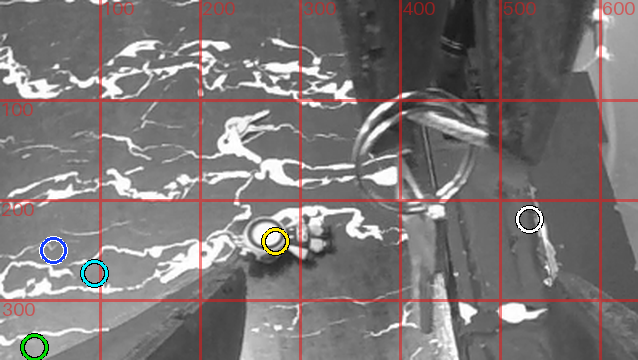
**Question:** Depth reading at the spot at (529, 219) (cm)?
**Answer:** 44.2

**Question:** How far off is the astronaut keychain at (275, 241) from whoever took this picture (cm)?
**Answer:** 42.6

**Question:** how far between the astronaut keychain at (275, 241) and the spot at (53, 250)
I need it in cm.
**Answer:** 14.1

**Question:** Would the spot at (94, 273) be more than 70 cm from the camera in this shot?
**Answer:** no

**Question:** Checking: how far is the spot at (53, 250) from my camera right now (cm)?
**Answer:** 45.3

